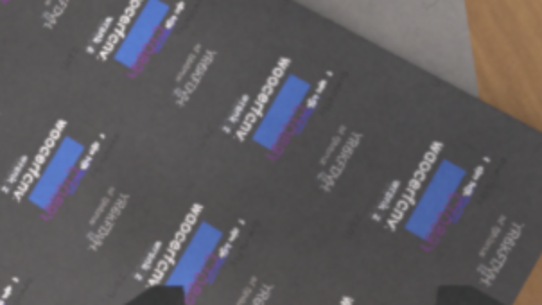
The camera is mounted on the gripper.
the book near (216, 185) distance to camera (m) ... 0.168
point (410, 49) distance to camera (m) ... 0.177
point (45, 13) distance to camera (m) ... 0.181
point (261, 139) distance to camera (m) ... 0.168
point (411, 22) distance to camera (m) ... 0.177
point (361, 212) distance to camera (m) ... 0.162
